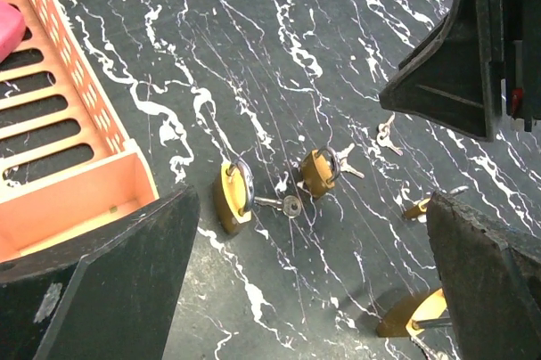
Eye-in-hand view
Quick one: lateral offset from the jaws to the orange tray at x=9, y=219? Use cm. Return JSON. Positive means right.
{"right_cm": -16}
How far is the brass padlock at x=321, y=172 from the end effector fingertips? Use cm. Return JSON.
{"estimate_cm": 19}
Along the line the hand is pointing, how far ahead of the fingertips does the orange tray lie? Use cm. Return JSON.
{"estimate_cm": 2}
